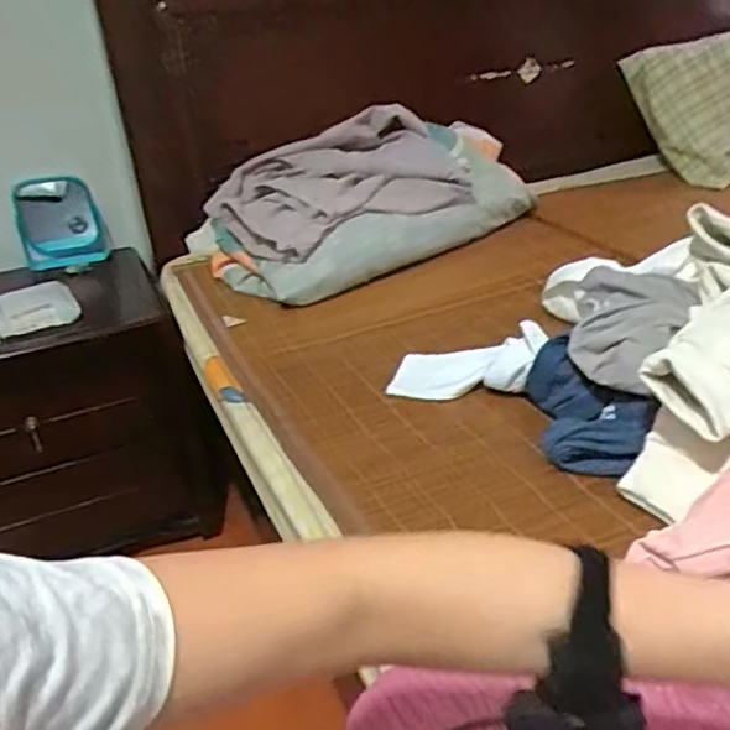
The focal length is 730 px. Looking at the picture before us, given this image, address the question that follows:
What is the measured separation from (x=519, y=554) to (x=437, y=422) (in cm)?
53.8

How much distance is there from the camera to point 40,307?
3.956 ft

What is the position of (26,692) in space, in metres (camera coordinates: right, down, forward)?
(-0.120, 0.116, 0.260)

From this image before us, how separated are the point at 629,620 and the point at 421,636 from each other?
9.9cm

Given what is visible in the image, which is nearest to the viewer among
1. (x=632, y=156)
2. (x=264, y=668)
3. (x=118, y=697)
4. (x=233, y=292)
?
(x=118, y=697)

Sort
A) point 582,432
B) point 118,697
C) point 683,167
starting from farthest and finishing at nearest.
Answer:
point 683,167 > point 582,432 > point 118,697

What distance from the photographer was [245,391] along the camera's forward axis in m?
1.007

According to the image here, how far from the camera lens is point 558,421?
0.833 meters

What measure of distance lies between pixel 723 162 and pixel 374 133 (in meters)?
0.856

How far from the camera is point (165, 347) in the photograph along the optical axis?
1.108 m

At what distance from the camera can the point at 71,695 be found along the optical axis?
0.887 ft

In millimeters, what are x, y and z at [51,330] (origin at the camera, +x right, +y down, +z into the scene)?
(-490, -53, 1148)

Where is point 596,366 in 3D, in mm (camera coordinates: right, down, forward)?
(260, 2, 822)

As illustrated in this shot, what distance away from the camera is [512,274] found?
1.279 metres

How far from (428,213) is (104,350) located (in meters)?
0.614

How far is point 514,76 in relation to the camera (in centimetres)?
167.3

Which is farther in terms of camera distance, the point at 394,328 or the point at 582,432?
the point at 394,328

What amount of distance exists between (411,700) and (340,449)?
37.1 centimetres

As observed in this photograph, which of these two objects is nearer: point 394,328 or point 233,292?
point 394,328

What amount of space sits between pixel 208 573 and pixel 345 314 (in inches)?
32.87

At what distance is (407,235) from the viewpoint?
1.315 meters

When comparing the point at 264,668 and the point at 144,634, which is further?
the point at 264,668

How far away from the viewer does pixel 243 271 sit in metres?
1.256
